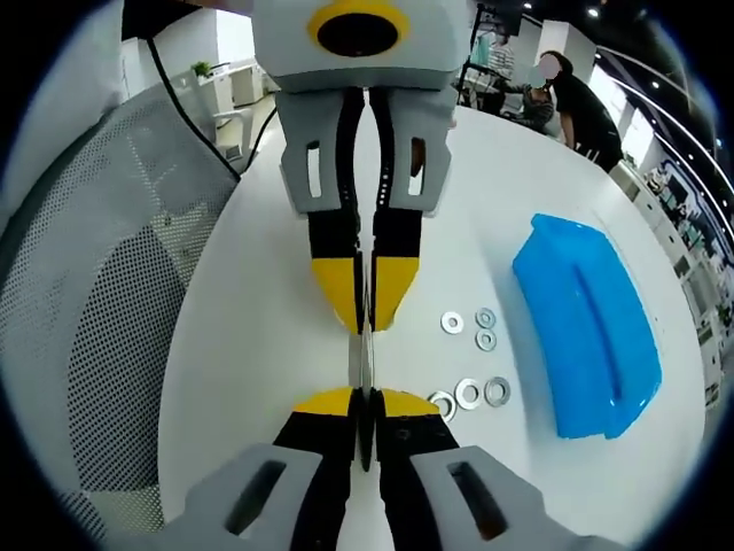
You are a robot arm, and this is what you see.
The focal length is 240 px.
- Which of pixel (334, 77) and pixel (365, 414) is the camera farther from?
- Pixel (365, 414)
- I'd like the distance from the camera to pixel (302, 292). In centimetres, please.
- About 15.4 centimetres
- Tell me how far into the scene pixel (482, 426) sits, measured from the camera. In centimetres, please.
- About 11.1 centimetres
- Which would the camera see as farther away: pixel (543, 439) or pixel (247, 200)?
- Pixel (247, 200)
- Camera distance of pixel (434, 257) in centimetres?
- About 18.0 centimetres
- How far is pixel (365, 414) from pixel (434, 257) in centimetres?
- About 12.2 centimetres
